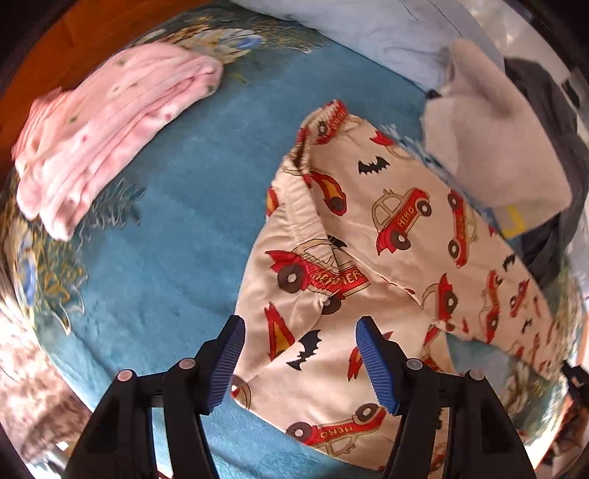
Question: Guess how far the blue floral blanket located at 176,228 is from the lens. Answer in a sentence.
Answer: Its depth is about 0.170 meters.

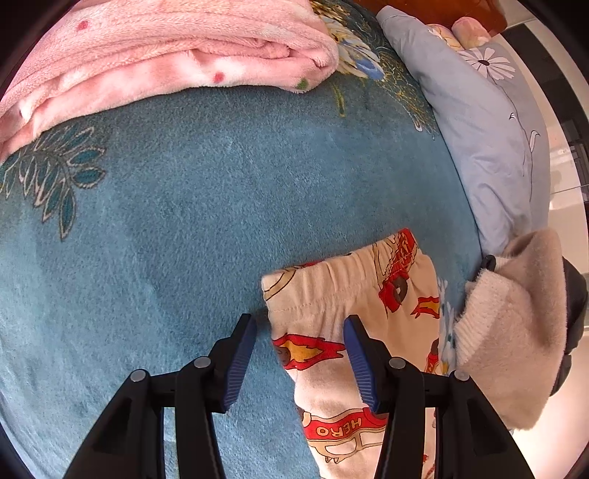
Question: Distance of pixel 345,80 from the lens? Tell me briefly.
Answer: 0.211 meters or so.

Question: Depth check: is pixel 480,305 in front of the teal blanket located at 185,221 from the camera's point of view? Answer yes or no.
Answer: no

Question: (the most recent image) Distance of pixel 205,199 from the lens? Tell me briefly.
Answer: About 0.129 meters.

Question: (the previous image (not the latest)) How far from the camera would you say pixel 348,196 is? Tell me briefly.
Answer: About 0.184 meters.

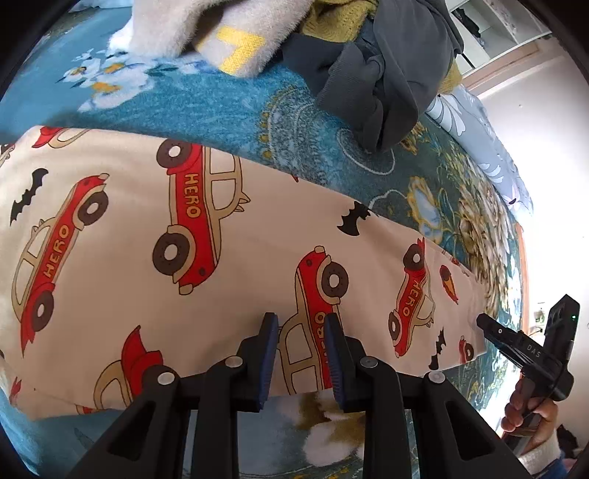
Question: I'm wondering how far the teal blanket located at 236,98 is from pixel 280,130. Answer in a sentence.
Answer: That's roughly 0.049 meters.

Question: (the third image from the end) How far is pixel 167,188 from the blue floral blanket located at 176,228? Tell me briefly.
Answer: Straight line: 0.040 meters.

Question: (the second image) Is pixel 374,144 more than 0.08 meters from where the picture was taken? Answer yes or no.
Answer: yes

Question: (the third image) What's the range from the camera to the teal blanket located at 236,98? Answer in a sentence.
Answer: Its depth is about 0.151 meters.

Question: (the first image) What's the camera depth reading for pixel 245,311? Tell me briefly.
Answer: Around 0.147 meters.

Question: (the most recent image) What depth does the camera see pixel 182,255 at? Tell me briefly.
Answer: Roughly 0.106 meters.

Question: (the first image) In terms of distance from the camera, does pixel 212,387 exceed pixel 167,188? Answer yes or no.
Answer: no

